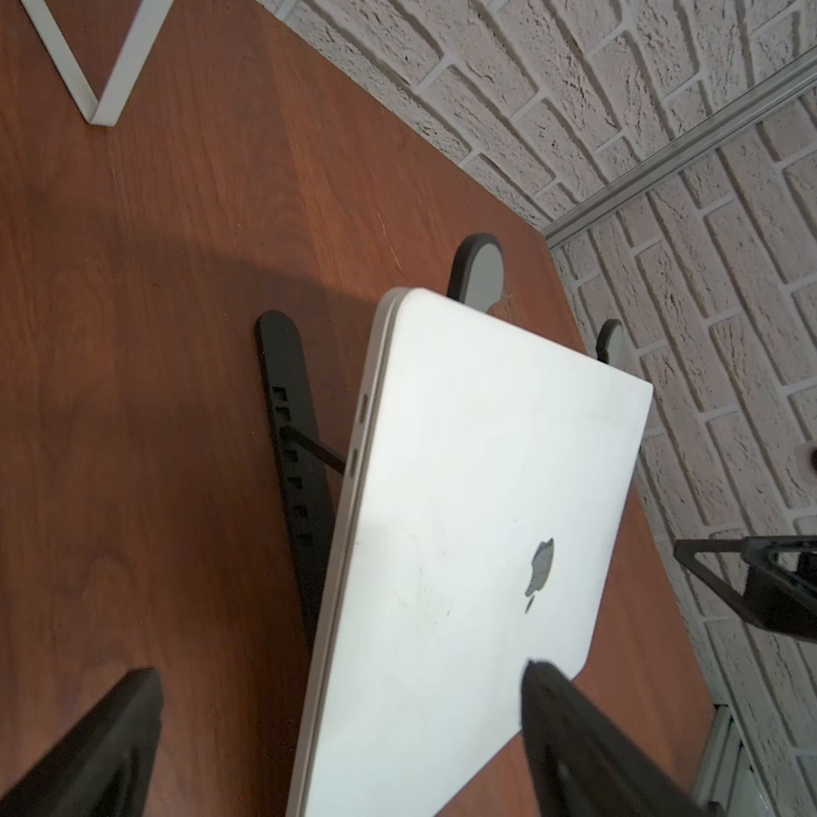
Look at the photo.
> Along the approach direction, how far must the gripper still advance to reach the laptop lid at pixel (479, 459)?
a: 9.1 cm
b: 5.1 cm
a
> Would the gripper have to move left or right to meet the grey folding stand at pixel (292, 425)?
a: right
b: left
b
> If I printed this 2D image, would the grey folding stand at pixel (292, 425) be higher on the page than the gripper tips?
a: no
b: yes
b
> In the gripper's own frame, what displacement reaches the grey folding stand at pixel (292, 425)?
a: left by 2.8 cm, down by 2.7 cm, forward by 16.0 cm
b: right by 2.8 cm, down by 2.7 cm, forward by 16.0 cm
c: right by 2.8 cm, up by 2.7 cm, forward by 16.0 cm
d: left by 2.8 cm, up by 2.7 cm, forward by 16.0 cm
a
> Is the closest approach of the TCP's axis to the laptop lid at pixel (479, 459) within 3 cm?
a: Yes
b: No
b
